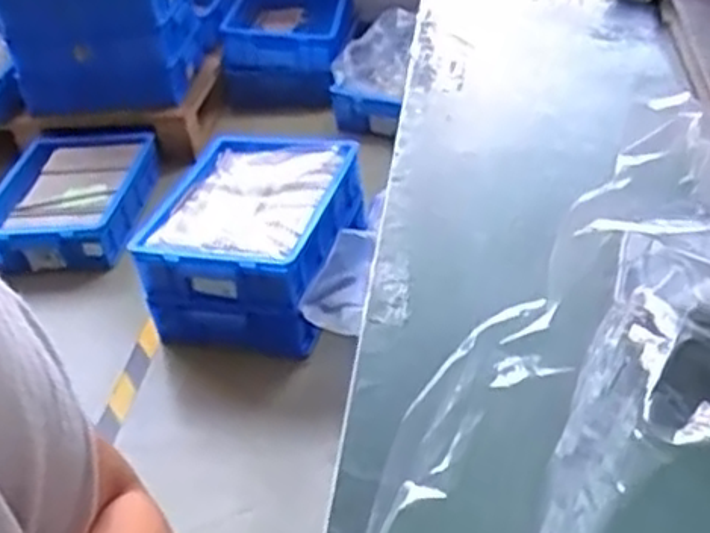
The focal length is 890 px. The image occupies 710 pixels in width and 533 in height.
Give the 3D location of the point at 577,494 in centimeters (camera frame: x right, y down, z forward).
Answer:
(7.0, 7.1, 28.3)

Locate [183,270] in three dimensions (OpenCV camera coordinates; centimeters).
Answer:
(-29.1, 0.6, 151.3)

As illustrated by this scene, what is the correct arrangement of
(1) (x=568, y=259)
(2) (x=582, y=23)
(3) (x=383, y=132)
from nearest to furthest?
(1) (x=568, y=259) < (2) (x=582, y=23) < (3) (x=383, y=132)

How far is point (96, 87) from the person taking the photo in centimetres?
226.2

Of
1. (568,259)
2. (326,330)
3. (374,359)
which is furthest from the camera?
(326,330)

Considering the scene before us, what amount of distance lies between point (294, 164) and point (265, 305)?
34.5 cm

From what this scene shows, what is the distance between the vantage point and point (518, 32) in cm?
71.9

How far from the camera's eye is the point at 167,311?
5.345 ft

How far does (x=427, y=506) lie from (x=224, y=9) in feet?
8.423

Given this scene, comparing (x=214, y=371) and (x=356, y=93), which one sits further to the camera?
(x=356, y=93)

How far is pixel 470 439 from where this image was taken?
309mm

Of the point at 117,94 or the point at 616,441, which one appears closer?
the point at 616,441

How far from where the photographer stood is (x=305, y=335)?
1509 mm

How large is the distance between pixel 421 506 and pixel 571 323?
0.093 m

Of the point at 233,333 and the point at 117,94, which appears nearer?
the point at 233,333

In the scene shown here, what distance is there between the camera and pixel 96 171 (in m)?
2.024

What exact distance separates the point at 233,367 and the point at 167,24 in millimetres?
1040

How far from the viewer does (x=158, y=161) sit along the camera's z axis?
7.162 feet

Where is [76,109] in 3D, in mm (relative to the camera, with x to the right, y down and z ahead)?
(-741, -417, 2359)

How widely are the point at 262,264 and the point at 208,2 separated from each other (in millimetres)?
1392

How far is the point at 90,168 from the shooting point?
202.9 cm

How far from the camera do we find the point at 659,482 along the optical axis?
0.252 meters

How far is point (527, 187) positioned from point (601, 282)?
0.190 m
